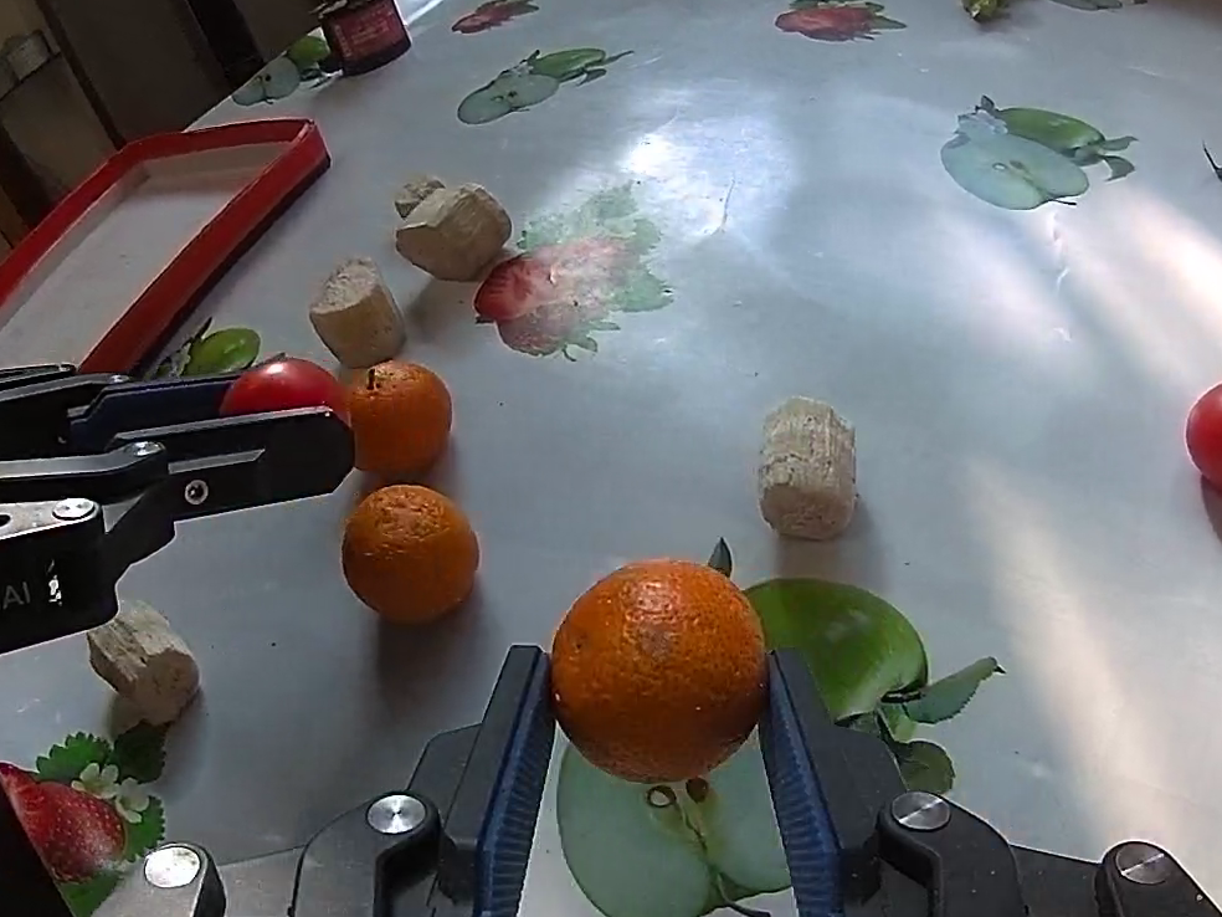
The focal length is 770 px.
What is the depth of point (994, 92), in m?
0.302
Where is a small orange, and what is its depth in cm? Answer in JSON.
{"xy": [662, 656], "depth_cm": 10.9}
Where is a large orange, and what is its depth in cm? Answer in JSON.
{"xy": [399, 404], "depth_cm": 20.8}
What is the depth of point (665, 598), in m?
0.115
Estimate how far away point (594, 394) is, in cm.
23.0
